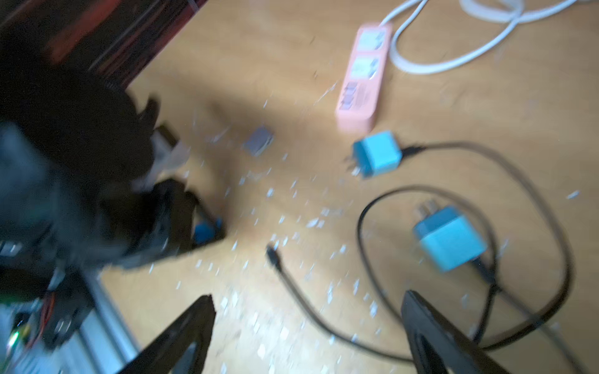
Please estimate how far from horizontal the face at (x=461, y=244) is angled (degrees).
8
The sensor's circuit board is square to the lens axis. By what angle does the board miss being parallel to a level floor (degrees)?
27
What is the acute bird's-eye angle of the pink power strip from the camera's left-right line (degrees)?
73
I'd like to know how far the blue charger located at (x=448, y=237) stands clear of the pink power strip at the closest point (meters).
0.107
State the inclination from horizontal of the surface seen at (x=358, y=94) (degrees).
2
